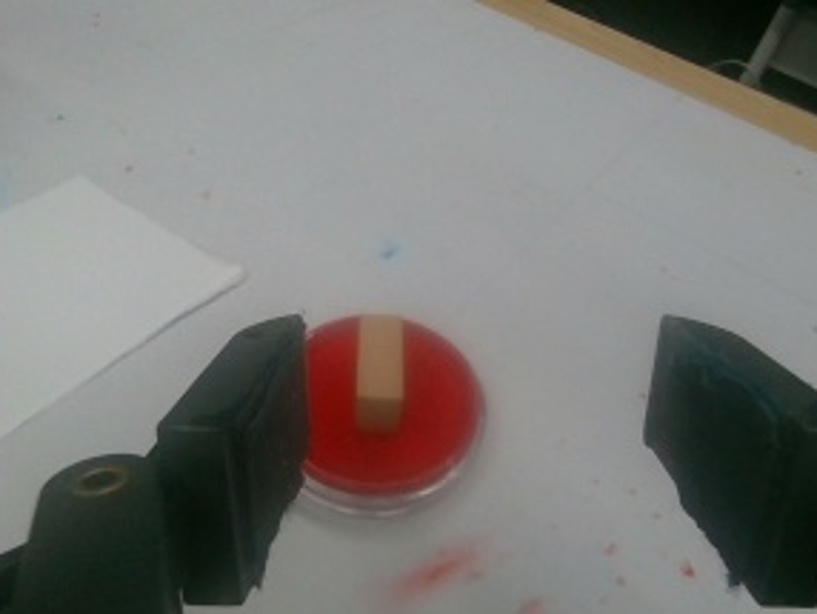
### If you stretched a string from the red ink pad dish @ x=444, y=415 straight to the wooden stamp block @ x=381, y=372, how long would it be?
Estimated: 34 millimeters.

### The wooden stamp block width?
It measures about 16 millimeters.

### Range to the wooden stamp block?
Roughly 201 millimeters.

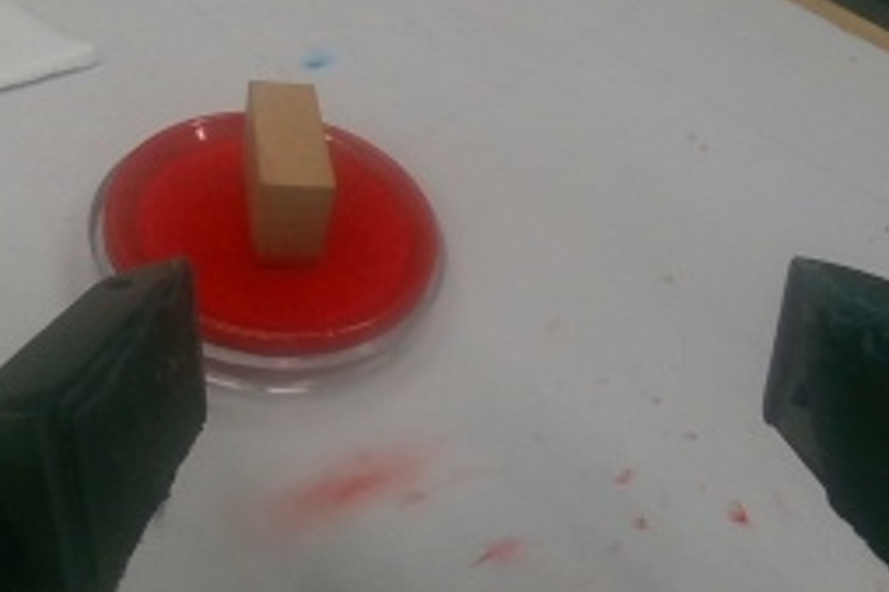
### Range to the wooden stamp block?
Roughly 150 millimeters.

